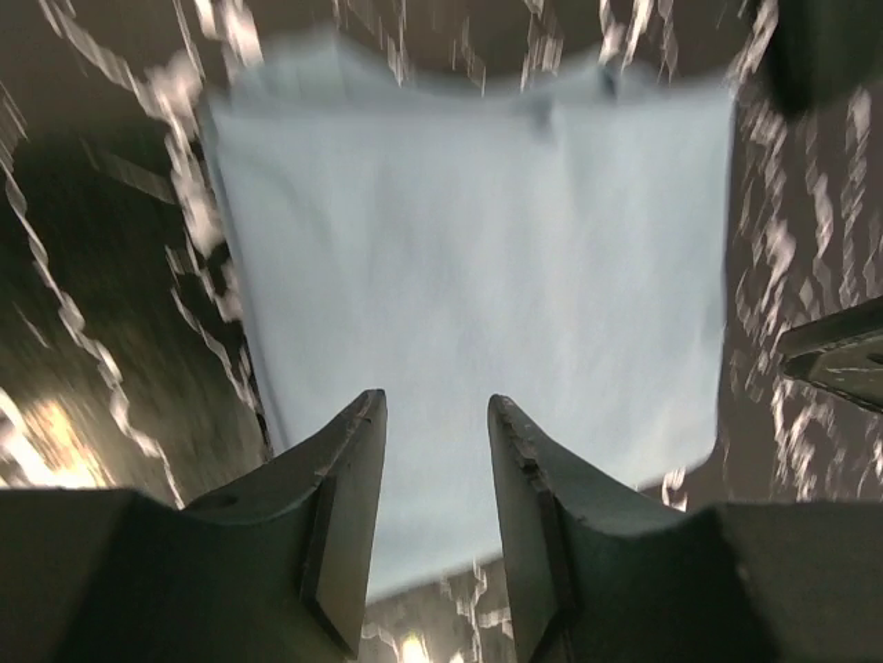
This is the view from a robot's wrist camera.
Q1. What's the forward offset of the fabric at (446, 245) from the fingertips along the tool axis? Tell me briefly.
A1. The along-axis distance from the fingertips to the fabric at (446, 245) works out to 93 mm.

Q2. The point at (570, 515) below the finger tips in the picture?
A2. Yes.

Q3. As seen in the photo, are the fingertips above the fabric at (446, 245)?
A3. No.

